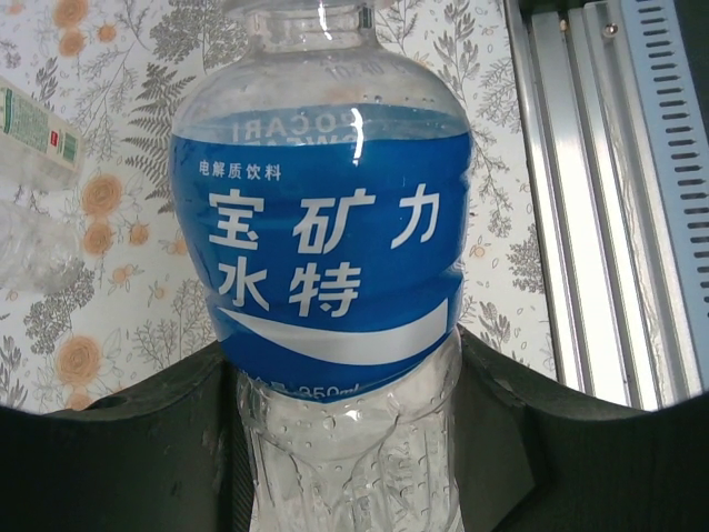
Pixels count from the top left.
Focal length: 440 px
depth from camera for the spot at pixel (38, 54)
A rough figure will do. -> 44cm
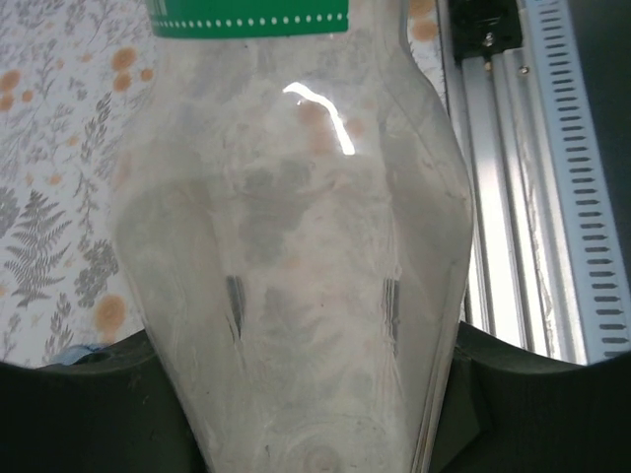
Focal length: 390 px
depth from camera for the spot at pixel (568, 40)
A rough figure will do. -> 40cm
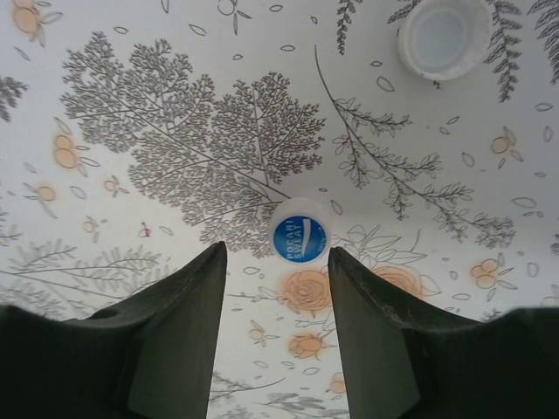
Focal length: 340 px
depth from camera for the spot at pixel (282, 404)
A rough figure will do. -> 22cm
